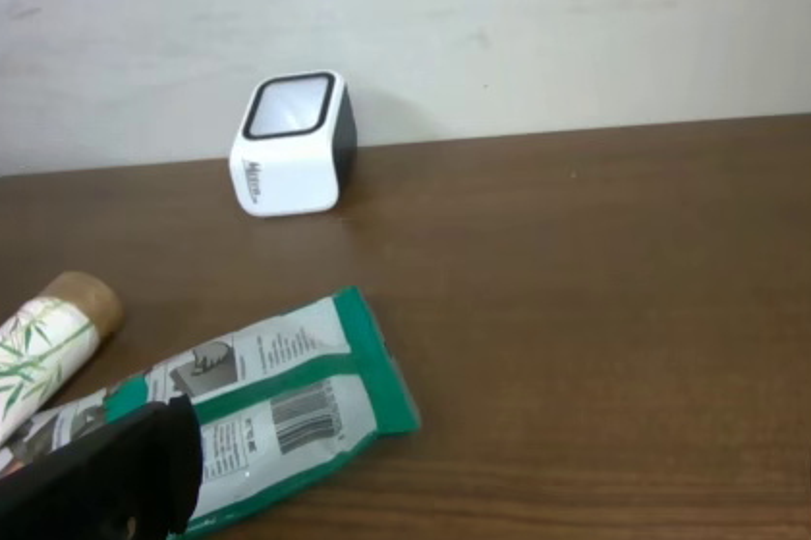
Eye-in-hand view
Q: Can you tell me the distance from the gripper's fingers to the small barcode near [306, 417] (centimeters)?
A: Approx. 24.4 centimeters.
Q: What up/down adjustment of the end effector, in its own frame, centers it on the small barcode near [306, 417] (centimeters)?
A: Down by 15.0 centimeters.
